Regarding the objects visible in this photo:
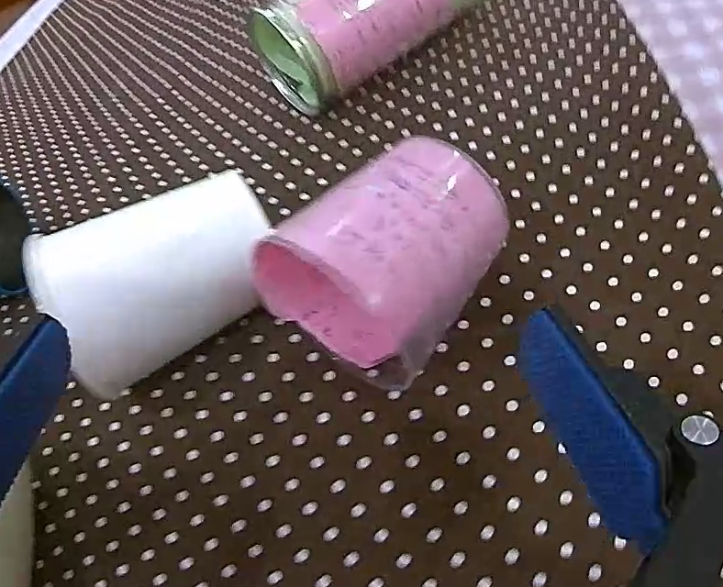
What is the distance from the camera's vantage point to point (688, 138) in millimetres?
219

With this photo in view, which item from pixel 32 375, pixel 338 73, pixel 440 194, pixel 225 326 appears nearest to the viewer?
pixel 32 375

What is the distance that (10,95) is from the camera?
44.9cm

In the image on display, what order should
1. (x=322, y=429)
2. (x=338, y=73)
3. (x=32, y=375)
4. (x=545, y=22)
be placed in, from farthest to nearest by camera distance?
(x=545, y=22), (x=338, y=73), (x=322, y=429), (x=32, y=375)

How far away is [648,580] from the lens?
5.4 centimetres

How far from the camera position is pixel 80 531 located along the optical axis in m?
0.190

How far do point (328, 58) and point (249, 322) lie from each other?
0.133m

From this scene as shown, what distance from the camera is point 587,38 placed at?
0.274m

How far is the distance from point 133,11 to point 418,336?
1.600 ft

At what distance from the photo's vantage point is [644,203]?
0.686 feet

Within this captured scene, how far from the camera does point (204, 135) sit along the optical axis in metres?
0.316

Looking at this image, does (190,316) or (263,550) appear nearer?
(263,550)

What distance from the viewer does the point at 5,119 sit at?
41.7cm

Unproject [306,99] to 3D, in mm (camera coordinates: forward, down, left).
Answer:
(298, -106, 29)

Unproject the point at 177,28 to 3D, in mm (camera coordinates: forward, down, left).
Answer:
(421, -220, 155)

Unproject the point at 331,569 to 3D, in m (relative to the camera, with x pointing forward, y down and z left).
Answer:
(0.167, 0.090, 0.007)

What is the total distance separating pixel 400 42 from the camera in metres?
0.279

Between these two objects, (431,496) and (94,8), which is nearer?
(431,496)

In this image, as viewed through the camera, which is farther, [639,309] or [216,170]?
[216,170]

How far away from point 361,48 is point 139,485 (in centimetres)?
22.7

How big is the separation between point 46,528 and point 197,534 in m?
0.070

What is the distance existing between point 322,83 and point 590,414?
22.3 cm

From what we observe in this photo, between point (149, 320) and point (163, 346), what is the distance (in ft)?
0.044
